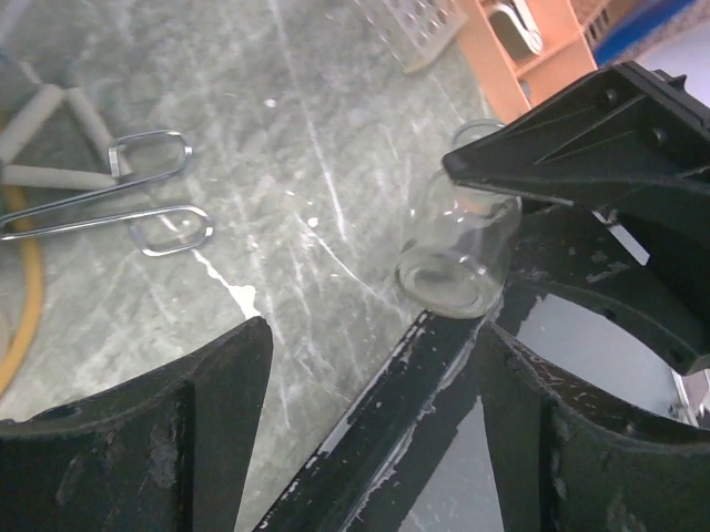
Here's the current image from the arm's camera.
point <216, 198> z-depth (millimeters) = 343
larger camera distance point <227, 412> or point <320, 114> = point <320, 114>
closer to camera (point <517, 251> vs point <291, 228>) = point <517, 251>
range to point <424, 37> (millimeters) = 419
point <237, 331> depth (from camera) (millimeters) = 126
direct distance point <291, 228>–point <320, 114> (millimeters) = 97
